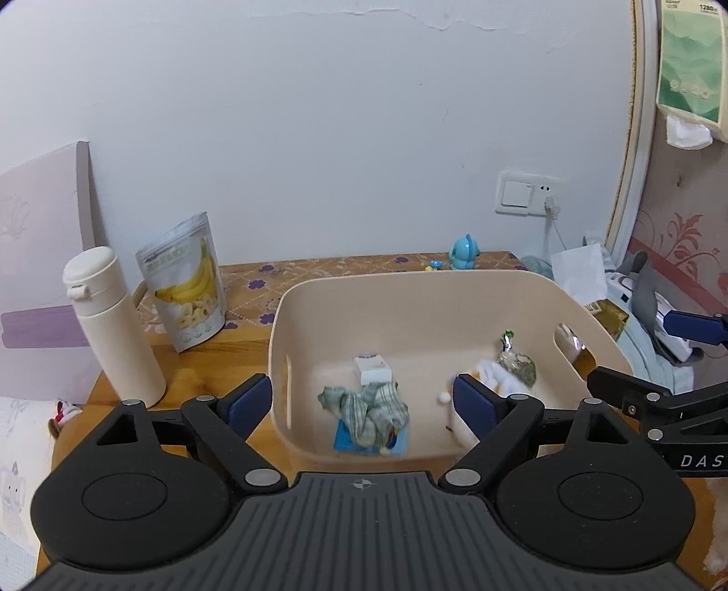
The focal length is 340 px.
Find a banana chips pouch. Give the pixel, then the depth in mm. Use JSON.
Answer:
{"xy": [187, 282], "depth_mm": 383}

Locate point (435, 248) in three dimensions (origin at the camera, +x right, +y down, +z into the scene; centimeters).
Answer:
(14.5, -9.9, 66.3)

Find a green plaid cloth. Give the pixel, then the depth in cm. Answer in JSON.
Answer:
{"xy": [369, 412], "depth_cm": 27.8}

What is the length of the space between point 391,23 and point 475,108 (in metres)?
0.21

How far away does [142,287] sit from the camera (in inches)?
20.72

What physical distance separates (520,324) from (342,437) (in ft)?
0.81

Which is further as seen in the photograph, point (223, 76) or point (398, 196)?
point (398, 196)

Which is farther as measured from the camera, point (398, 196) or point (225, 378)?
point (398, 196)

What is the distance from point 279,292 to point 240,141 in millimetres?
259

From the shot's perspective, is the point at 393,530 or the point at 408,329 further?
the point at 408,329

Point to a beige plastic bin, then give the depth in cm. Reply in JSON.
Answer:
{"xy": [410, 284], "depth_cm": 34.7}

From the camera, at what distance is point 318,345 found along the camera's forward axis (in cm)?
36.1

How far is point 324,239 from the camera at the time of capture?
2.016 ft

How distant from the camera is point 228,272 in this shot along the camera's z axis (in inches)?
22.75

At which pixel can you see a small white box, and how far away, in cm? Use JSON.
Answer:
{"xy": [372, 369], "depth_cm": 32.7}

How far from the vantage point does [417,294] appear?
0.35m

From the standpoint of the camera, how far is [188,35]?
0.37 metres

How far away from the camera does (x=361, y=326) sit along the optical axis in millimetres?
362

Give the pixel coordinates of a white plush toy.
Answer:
[494,380]

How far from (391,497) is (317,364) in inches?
12.66

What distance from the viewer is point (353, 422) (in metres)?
0.27

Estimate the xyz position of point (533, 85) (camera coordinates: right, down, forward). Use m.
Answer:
(0.332, -0.412, 0.502)

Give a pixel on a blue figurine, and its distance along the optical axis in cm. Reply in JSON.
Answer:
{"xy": [464, 252], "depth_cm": 56.4}
